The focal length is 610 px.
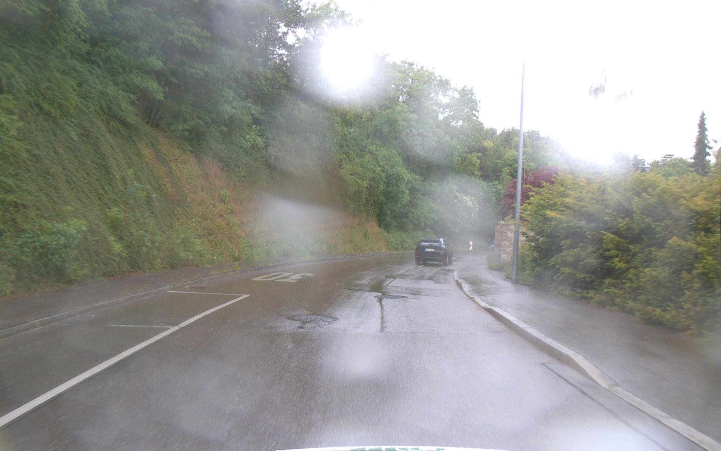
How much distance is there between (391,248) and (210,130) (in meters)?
28.1

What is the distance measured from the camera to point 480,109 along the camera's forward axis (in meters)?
72.8

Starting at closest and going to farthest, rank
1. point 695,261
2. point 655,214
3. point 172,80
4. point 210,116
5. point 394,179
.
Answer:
point 695,261, point 655,214, point 172,80, point 210,116, point 394,179

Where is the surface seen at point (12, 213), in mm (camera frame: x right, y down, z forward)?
(-6391, -140, 10959)

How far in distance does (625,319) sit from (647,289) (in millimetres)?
646

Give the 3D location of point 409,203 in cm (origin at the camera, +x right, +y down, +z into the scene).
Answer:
(426, -178, 6045)

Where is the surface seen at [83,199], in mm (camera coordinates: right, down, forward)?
(-6740, -523, 14449)

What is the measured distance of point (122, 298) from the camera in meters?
11.3

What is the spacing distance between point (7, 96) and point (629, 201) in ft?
38.4

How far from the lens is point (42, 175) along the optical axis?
1313 centimetres

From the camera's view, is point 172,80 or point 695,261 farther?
point 172,80

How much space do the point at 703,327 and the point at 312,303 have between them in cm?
680

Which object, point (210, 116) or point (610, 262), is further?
point (210, 116)

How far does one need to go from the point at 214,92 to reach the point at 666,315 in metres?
20.6

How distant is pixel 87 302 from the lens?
10.4m

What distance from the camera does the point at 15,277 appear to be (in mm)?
9701

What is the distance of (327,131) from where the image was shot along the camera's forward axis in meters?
41.1

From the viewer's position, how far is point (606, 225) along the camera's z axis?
11185 mm

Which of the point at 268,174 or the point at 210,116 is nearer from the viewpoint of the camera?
the point at 210,116

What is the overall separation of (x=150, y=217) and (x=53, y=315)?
931 cm

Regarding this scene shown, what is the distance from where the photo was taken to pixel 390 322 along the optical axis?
32.4 ft

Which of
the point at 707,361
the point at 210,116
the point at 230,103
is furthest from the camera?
the point at 230,103

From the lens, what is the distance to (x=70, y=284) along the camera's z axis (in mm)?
12655
